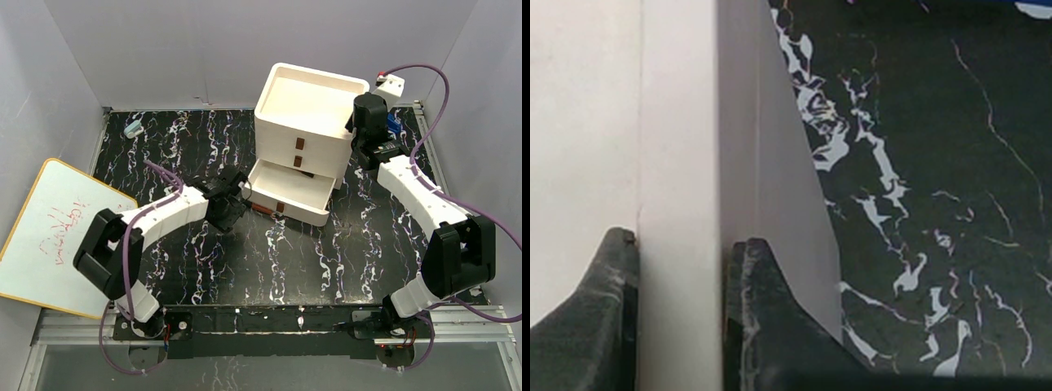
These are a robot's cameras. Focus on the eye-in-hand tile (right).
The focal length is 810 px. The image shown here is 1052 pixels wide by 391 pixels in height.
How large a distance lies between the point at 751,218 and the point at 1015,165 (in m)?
0.297

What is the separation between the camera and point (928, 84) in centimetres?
44.2

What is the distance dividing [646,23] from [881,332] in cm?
28.2

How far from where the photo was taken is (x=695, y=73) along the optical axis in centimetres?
13.4

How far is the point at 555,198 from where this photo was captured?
17.1cm

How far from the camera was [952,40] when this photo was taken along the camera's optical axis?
0.450m

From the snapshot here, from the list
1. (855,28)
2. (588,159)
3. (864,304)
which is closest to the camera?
(588,159)

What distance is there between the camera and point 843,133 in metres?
0.438

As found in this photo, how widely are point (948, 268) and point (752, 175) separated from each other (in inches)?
10.43

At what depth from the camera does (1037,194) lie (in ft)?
1.352

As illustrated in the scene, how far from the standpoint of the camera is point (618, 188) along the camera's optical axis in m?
0.170

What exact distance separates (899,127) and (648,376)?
0.331 meters

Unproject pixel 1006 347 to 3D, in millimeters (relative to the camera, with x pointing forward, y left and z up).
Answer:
(387, -99, -70)

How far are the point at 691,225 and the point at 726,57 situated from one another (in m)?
0.034

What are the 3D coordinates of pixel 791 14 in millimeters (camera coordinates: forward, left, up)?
(470, 0, 107)

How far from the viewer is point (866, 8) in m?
0.464

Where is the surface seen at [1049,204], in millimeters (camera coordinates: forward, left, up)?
(410, -127, -4)

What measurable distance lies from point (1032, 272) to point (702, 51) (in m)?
0.300

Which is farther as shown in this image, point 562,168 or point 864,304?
point 864,304

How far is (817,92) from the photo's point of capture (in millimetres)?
449

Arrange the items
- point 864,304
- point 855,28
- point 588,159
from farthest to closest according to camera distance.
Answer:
1. point 855,28
2. point 864,304
3. point 588,159
